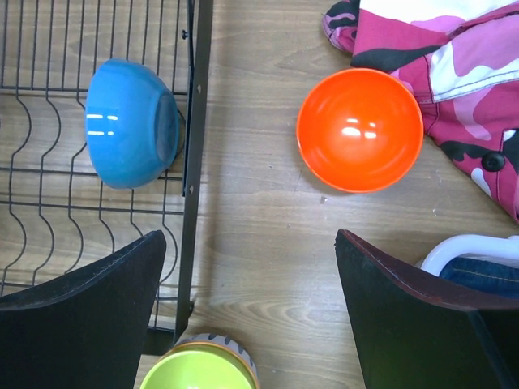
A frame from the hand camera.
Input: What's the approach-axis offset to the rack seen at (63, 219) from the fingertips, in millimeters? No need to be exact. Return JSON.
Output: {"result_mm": 136}
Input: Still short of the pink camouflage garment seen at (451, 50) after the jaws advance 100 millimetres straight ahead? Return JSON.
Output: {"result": true}
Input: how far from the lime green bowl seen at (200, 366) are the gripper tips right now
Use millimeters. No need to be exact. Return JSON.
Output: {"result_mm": 203}
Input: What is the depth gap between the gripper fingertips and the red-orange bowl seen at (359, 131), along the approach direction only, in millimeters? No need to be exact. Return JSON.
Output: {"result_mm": 166}
